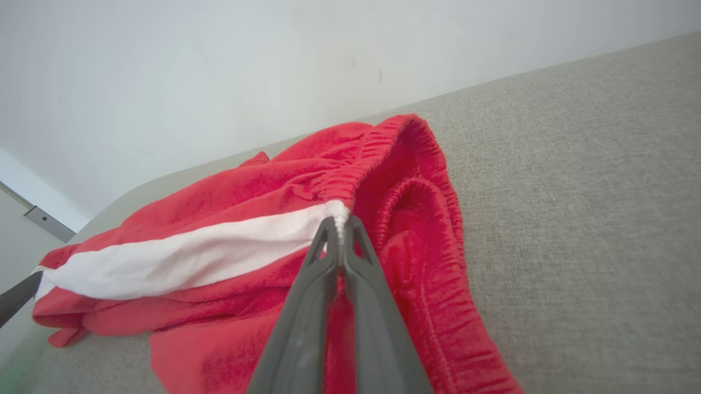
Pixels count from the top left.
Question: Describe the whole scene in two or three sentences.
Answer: A crumpled red piece of fabric with a white stripe lies on a grey, textured surface. A dark two-fingered gripper reaches in from the bottom and meets the fabric at a fold. Behind the surface is a plain, pale wall.

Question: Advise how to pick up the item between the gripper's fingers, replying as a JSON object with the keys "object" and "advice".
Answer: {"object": "red fabric with a white stripe", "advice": "Pinch a raised fold firmly, then lift slowly so the soft fabric doesn't slip or snag."}

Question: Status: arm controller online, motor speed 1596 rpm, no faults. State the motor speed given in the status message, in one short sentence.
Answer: The motor speed is 1596 rpm.

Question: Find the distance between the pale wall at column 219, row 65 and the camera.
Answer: 45.8cm or so.

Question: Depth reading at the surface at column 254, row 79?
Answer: Depth: 46.2cm.

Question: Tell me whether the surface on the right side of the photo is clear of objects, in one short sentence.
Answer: Yes, the right side of the surface is clear.

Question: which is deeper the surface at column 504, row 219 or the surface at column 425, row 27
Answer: Looks like the surface at column 425, row 27.

